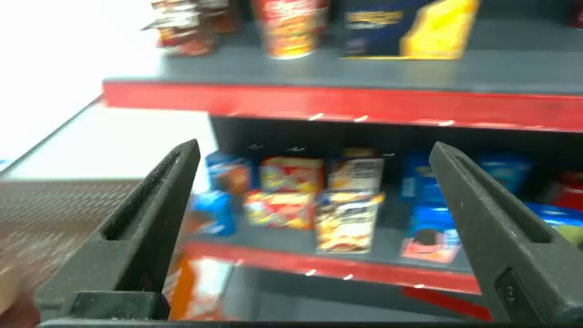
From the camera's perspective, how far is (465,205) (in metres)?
0.100

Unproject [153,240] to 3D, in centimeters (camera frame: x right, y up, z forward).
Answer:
(-4.1, -2.2, 8.6)

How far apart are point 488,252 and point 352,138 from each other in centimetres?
61.3

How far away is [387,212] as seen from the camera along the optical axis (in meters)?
0.678

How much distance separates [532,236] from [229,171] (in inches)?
26.72

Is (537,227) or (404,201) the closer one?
(537,227)

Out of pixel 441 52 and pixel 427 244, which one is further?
pixel 427 244

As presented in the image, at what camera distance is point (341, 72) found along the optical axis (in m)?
0.406

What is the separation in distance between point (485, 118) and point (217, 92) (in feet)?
1.128

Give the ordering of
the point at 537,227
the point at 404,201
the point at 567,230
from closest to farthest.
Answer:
the point at 537,227, the point at 567,230, the point at 404,201

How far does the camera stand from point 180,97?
1.359ft

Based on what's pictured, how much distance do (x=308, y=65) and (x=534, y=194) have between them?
0.550m

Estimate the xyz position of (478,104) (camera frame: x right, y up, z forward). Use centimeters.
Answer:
(22.3, 7.5, 35.9)

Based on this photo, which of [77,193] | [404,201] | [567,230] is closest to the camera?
[77,193]

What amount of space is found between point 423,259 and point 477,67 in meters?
0.379

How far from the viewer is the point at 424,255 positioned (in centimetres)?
59.2

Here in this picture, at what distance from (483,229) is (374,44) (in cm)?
38.3

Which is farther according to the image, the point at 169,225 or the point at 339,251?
the point at 339,251

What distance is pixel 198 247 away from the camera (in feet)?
2.263

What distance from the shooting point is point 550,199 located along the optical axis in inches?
22.08

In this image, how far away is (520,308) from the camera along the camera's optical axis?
0.248 ft

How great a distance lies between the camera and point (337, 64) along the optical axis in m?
0.424

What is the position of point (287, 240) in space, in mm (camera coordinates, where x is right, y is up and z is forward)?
(-14, -167, 680)
